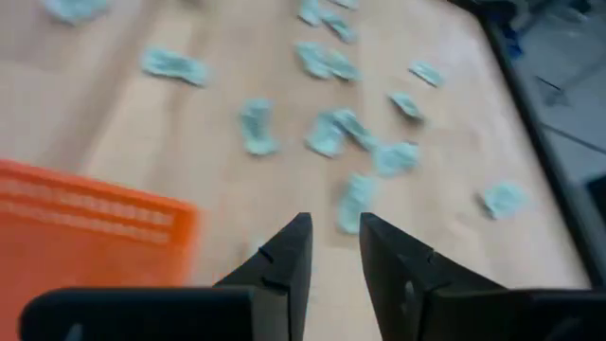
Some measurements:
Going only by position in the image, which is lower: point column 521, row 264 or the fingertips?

Point column 521, row 264 is lower in the image.

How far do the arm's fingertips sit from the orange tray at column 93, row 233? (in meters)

roughly 0.167 m

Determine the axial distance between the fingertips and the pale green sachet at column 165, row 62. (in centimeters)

Looks like 19.8 cm.

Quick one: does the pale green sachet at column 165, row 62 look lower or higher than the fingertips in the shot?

The pale green sachet at column 165, row 62 is higher in the shot.

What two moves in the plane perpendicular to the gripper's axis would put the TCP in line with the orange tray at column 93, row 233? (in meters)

The in-plane displacement from the gripper axis to the orange tray at column 93, row 233 amounts to 0.144 m to the left and 0.047 m down.

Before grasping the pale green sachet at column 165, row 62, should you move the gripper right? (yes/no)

No

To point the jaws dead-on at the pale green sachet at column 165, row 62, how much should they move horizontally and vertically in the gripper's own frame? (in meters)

Go 0.138 m to the left and 0.052 m up.

